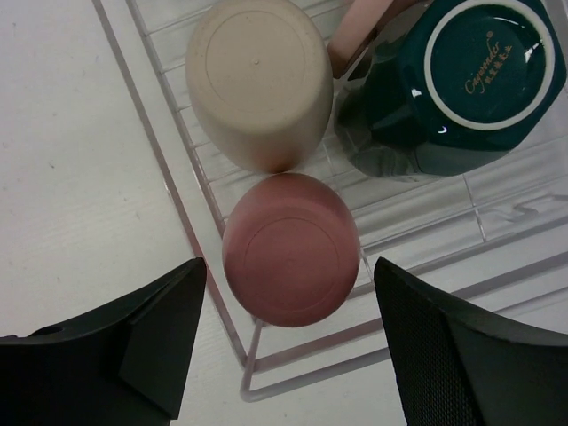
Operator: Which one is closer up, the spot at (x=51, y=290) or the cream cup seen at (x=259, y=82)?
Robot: the cream cup seen at (x=259, y=82)
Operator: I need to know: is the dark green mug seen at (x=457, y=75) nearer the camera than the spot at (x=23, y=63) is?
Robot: yep
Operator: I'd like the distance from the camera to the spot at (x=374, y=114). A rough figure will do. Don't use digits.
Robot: fifteen centimetres
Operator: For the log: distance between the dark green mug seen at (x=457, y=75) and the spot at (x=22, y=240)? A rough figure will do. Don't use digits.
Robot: thirty-three centimetres
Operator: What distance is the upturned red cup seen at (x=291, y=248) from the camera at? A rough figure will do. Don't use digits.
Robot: thirteen centimetres
